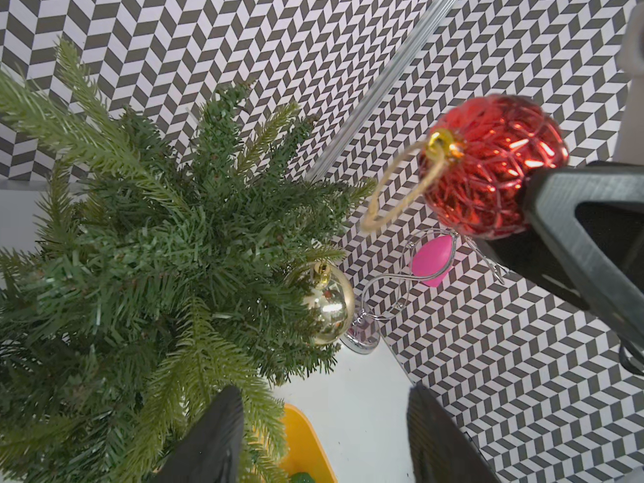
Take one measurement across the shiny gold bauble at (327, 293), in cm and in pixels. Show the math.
Real size ≈ 5.2 cm
Edge pixels: (319, 262), (339, 337)
Size in the image = √((339 - 319)² + (337 - 262)²) = 78 px
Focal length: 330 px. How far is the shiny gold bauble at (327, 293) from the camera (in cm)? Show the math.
Distance from the camera = focal length · real size / size in the image = 330 · 5.2 / 78 = 22.0 cm
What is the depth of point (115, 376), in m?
0.160
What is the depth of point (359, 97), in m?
0.814
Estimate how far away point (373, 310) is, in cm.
83.8
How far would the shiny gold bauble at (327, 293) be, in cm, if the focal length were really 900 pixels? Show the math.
Distance from the camera = focal length · real size / size in the image = 900 · 5.2 / 78 = 60.0 cm
